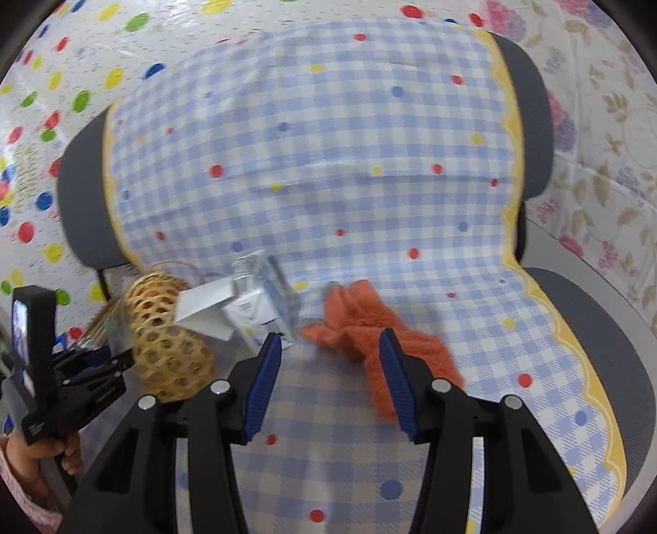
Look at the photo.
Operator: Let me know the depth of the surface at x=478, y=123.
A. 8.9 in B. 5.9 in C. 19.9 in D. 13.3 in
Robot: A
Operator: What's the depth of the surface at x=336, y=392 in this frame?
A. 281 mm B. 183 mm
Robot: B
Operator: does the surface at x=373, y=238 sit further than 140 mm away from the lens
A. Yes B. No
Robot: A
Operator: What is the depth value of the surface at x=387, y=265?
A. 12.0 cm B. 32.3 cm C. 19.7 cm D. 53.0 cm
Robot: B
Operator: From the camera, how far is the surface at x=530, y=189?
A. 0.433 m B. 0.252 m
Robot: B
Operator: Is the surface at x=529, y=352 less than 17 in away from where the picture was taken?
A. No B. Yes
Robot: B
